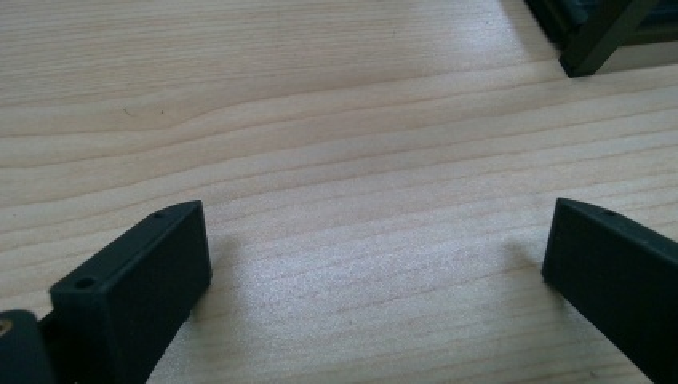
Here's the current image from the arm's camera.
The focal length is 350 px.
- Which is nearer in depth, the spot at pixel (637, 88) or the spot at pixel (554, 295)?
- the spot at pixel (554, 295)
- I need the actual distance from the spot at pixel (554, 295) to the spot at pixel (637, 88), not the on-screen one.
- 0.07 metres
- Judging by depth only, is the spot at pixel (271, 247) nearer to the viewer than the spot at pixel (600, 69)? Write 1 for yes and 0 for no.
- 1
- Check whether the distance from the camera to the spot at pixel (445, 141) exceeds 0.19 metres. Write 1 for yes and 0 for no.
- 0
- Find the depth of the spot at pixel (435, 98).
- 0.09 metres
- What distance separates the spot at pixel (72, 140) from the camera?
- 0.09 metres
